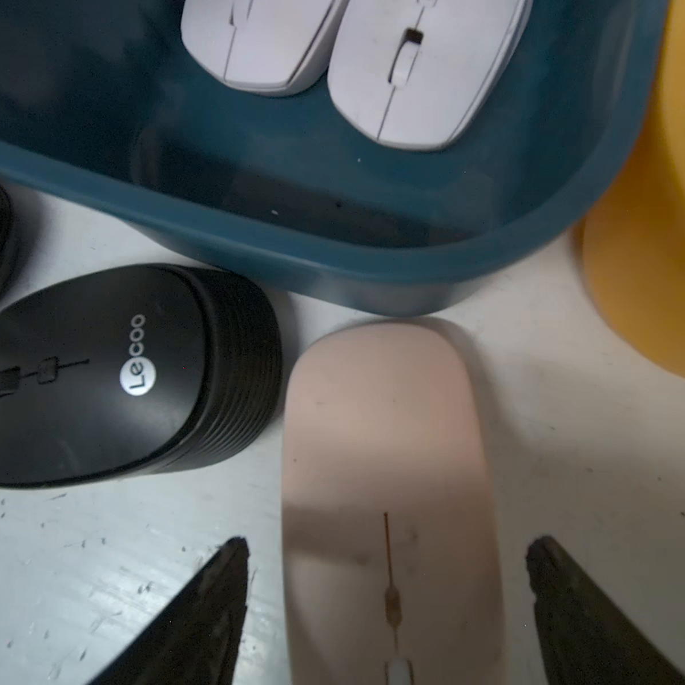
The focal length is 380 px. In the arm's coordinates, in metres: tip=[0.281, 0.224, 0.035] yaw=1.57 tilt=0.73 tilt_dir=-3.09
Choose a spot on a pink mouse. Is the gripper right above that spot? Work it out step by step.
Pink mouse: pixel (378, 426)
Where the gripper would land: (392, 557)
Offset right in the picture ~ -0.004 m
Offset up in the picture ~ 0.029 m
Picture right, in the arm's axes = (cos(yaw), sin(yaw)) = (cos(1.57), sin(1.57)) = (0.001, 1.000)
Picture up, in the arm's axes = (-sin(yaw), cos(yaw)) = (-1.000, 0.001)
Move = offset right * picture right + offset up * picture up = -0.004 * (0.001, 1.000) + 0.029 * (-1.000, 0.001) = (-0.029, -0.004) m
New position = tip + move = (0.281, 0.224) + (-0.029, -0.004) = (0.252, 0.220) m
Distance to move = sqrt((-0.029)**2 + (-0.004)**2) = 0.029 m
Lined up (within 0.02 m)? 0.029 >= 0.02, so no
